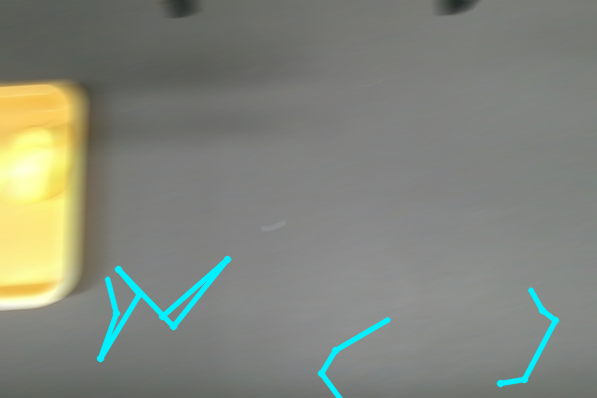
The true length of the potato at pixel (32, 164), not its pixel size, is 3.7 inches.
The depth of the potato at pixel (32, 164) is 18.6 inches.
